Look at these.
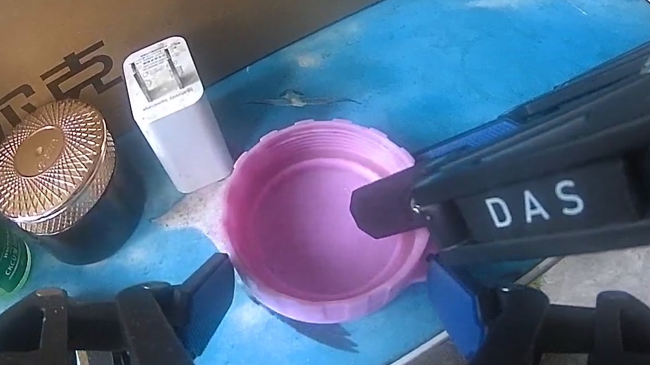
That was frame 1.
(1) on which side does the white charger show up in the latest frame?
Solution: left
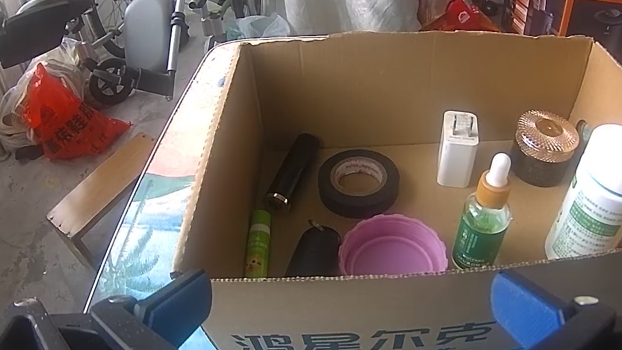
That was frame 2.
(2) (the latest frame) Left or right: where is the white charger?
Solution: right
